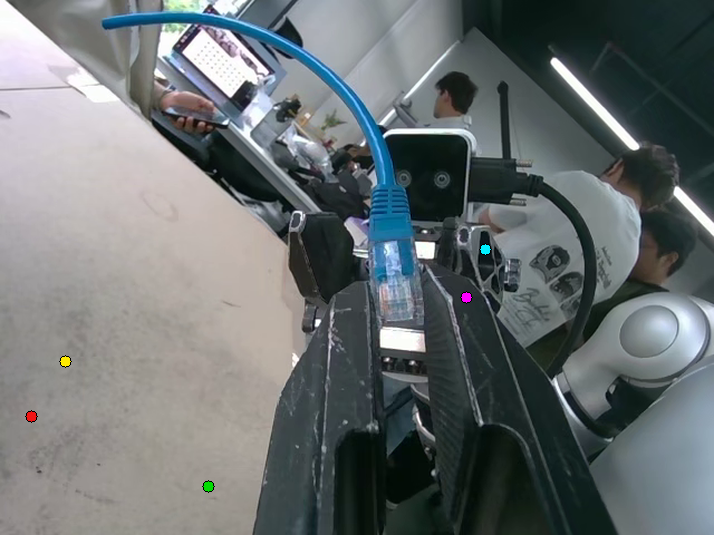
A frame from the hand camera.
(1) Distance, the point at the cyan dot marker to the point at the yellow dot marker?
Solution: 0.253m
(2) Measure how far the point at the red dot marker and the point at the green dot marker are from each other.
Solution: 0.107m
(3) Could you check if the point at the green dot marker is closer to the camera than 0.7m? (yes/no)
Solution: yes
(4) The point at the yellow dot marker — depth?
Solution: 0.265m
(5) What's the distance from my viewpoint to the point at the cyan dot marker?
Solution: 0.180m
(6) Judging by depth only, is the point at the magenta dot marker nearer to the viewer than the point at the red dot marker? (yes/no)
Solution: yes
